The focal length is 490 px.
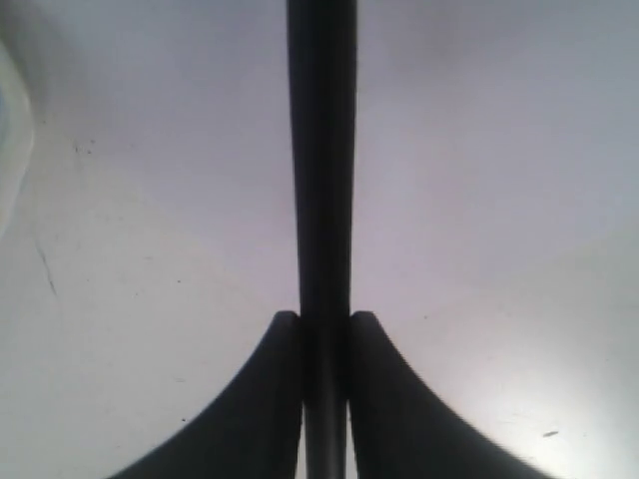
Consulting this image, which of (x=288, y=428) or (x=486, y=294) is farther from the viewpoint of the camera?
(x=486, y=294)

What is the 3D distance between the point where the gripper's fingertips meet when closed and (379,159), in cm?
5.3

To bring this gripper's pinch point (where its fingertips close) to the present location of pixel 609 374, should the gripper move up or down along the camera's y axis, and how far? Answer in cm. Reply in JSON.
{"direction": "down", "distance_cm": 2.4}

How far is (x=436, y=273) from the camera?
0.515ft

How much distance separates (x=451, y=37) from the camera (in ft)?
0.373

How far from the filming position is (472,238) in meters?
0.147

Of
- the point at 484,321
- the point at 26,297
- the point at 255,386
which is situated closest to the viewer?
the point at 255,386

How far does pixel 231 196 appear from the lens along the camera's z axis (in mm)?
149

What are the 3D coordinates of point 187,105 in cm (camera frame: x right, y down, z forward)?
(-3.5, -3.0, 13.3)

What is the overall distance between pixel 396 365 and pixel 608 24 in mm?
86

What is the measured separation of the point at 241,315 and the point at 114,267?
48 mm

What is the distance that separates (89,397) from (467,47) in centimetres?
21.4

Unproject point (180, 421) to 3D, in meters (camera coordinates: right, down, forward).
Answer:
(-0.063, 0.094, 0.228)

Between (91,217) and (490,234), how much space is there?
4.95 inches

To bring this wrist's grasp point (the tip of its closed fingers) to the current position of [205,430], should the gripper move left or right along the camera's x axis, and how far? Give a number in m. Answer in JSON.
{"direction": "left", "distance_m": 0.018}

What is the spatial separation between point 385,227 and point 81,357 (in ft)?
0.474

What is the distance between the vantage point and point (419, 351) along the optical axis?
181mm

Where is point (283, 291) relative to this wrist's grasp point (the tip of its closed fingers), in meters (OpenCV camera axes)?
(-0.014, -0.006, 0.051)

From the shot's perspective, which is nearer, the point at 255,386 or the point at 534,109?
the point at 255,386

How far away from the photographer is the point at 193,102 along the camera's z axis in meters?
0.132

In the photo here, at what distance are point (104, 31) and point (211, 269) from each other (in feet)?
0.263

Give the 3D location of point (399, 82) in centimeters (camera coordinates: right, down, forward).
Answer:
(2.0, -3.3, 12.1)

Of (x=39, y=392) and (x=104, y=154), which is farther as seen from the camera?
(x=39, y=392)

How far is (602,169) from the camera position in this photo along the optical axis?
0.128m

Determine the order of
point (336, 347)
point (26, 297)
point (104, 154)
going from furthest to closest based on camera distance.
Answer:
point (26, 297)
point (104, 154)
point (336, 347)

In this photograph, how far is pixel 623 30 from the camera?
10.8cm

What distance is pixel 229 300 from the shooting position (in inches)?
6.95
